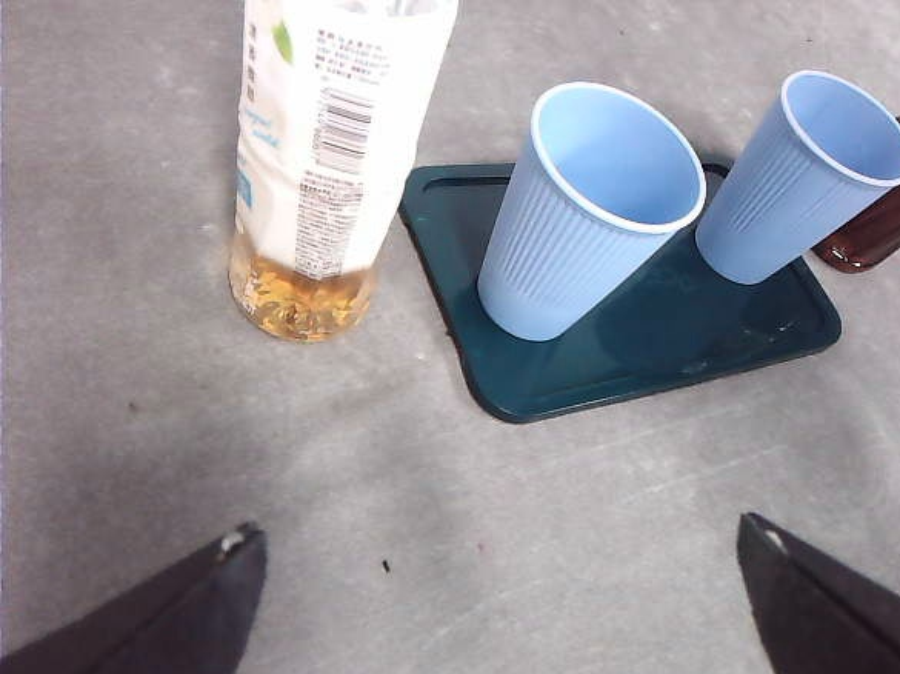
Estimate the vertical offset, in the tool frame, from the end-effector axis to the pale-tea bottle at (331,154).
Up 5.7 cm.
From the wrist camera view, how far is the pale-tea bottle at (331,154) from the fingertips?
15.8 cm.
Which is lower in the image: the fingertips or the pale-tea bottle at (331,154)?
The fingertips.
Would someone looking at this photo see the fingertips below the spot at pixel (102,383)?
Yes.
